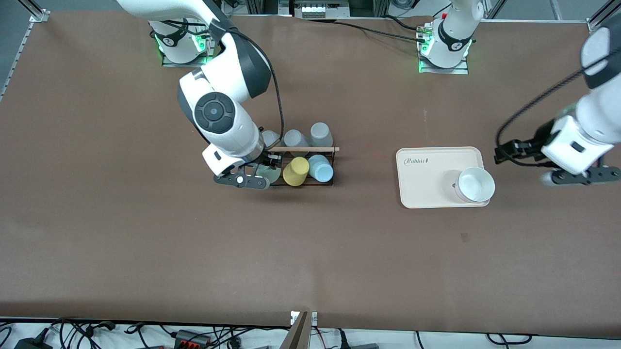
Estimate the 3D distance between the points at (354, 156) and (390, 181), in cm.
15.4
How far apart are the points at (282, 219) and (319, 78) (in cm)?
57.1
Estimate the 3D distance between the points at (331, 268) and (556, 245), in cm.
74.6
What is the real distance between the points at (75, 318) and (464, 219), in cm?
127.4
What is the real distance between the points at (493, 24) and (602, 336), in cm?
119.3
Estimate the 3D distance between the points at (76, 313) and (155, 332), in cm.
24.8
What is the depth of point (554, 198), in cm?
109.1
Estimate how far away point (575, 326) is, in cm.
96.3
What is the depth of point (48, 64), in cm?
127.6
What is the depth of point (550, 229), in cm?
105.8
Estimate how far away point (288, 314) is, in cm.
97.1
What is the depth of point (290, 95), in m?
1.224
